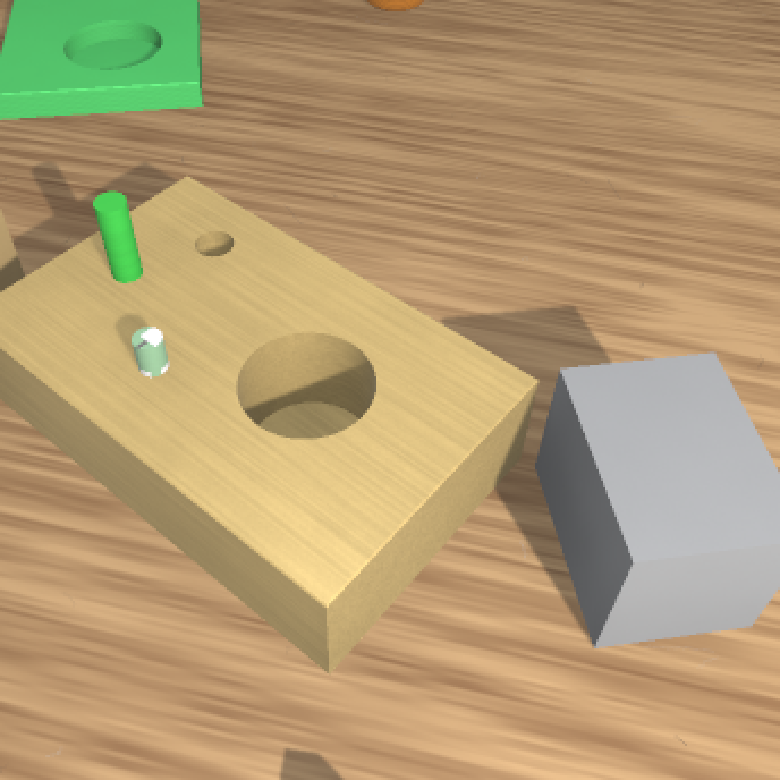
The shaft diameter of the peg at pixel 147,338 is 0.8 cm.
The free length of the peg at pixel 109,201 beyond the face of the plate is 2.6 cm.
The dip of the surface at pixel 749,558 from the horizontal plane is 89 degrees.
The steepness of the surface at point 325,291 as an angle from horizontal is 0 degrees.
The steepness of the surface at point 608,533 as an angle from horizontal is 89 degrees.
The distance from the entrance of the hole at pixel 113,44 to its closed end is 0.9 cm.
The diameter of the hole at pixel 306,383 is 3.6 cm.
